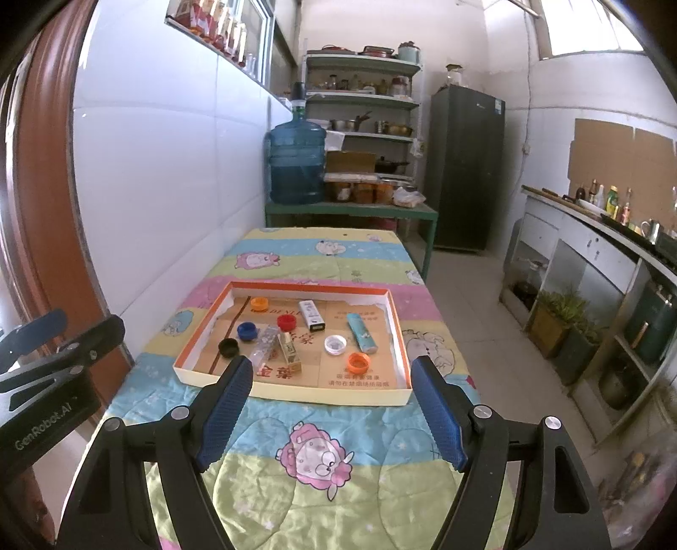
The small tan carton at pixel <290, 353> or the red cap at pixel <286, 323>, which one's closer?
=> the small tan carton
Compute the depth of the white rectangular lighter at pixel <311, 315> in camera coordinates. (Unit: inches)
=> ~16.3 inches
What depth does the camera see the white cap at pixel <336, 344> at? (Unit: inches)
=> ~14.5 inches
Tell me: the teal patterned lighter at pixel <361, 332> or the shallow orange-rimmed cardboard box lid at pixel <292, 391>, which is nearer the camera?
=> the shallow orange-rimmed cardboard box lid
